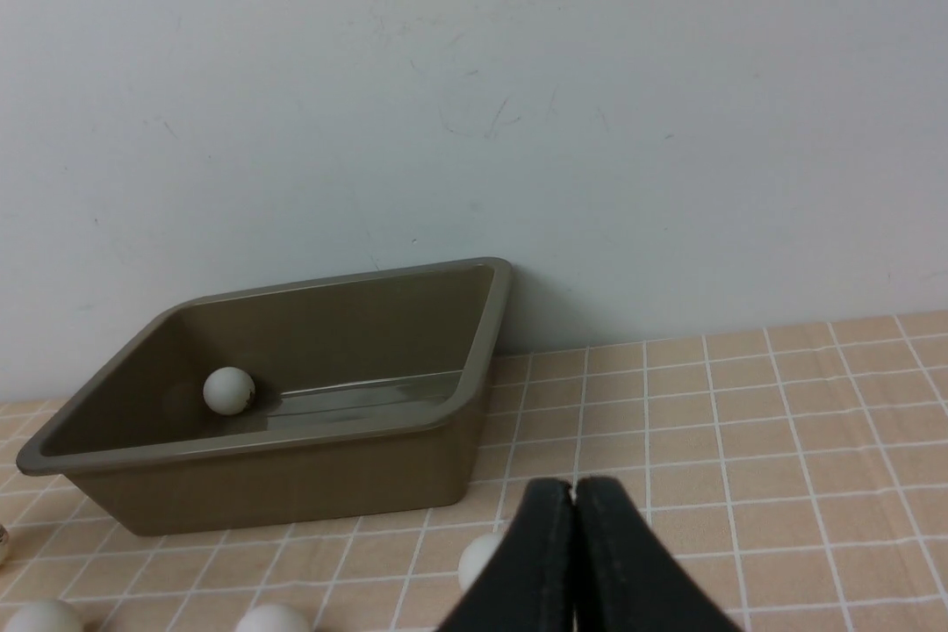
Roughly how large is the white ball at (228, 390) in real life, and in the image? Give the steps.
True span ≈ 3.9 cm
Edge pixels: (211, 408), (246, 373)
Apparent span = √((246 - 211)² + (408 - 373)²) = 49 px
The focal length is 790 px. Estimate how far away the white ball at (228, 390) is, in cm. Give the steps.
Depth = focal length × true span / apparent span = 790 × 3.9 / 49 = 62.9 cm
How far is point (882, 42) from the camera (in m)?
0.526
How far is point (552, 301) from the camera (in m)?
0.659
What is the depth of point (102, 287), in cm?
70.7
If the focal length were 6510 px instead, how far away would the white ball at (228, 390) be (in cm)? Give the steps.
Depth = focal length × true span / apparent span = 6510 × 3.9 / 49 = 518.1 cm
